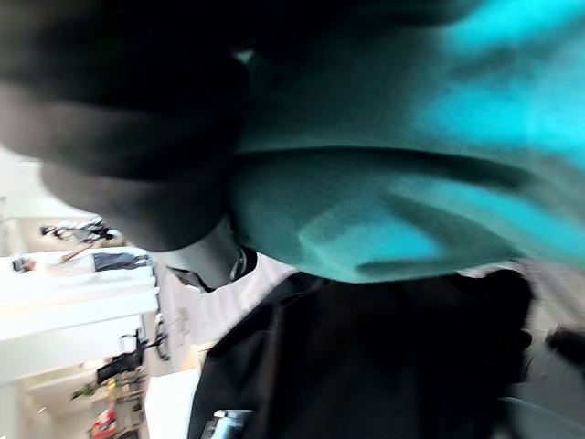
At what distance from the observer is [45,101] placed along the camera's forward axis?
0.05 metres

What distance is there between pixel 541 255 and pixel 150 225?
119mm

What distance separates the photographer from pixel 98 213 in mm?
77

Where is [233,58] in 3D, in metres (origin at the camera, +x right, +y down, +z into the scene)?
(-0.012, -0.040, 0.064)

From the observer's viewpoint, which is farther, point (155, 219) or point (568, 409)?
point (568, 409)

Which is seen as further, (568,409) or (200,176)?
(568,409)

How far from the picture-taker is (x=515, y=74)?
72 millimetres

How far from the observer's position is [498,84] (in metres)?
0.07

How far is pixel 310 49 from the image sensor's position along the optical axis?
0.09 meters

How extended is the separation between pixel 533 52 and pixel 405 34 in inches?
1.26

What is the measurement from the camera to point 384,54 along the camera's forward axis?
0.262 ft

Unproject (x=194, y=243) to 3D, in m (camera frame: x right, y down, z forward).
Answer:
(-0.031, 0.005, 0.093)

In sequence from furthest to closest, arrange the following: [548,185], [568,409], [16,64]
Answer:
[568,409]
[548,185]
[16,64]

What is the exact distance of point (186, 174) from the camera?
7.1 centimetres

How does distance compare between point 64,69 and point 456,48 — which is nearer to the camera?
point 64,69

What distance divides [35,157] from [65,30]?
3.4cm

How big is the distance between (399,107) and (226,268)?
0.258 ft

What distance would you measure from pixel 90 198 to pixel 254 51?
0.07 m

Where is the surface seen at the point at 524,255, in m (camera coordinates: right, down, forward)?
(0.077, 0.008, 0.089)

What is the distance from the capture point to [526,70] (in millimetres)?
70

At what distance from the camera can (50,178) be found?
0.224 ft

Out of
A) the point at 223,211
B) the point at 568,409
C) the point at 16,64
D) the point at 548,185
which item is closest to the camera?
the point at 16,64

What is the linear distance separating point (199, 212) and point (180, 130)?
27 millimetres
